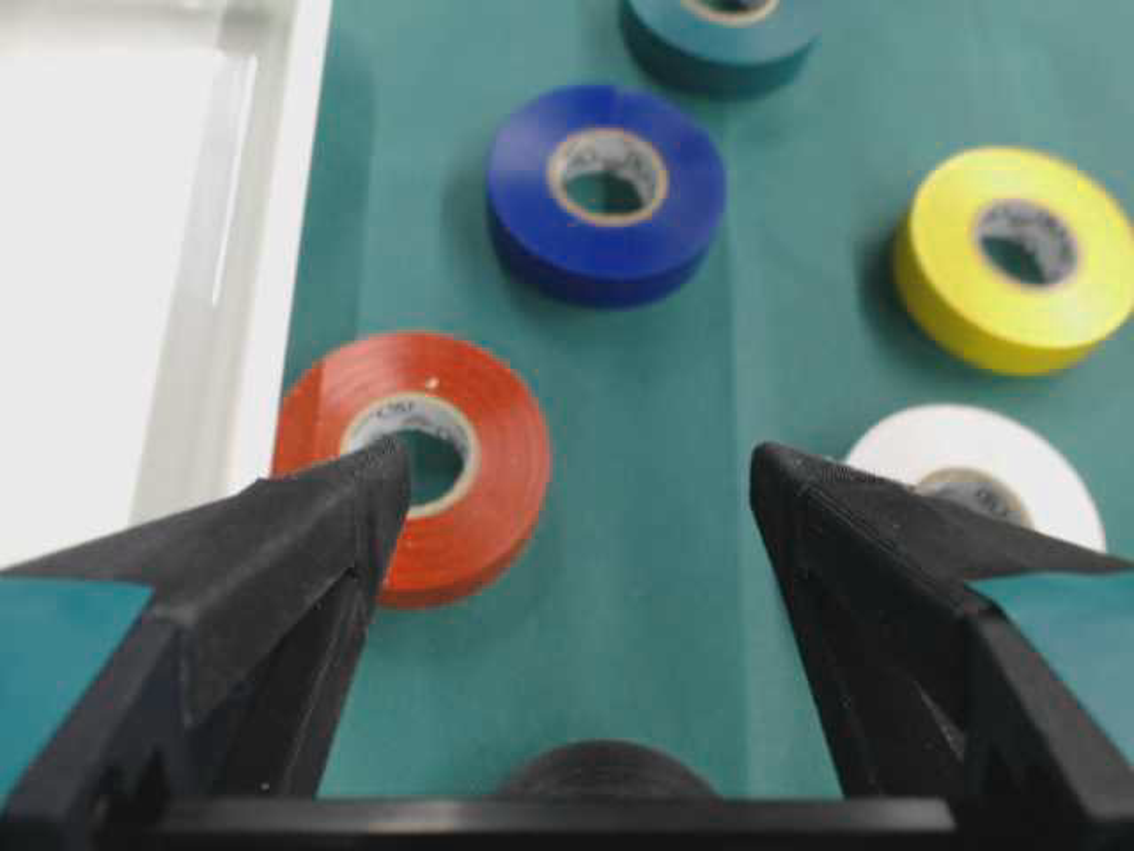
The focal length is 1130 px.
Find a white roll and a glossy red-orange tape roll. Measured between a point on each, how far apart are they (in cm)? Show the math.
White roll: at (970, 456), depth ≈ 31.7 cm
Glossy red-orange tape roll: at (434, 385), depth ≈ 30.8 cm
Offset in the image plane ≈ 15.1 cm
Depth offset = 31.7 − 30.8 = 0.9 cm
Total distance = √(offset in the image plane² + depth offset²) = √(15.1² + 0.9²) = 15.1 cm
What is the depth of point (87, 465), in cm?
30.6
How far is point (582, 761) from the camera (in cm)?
26.9
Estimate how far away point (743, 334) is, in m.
0.349
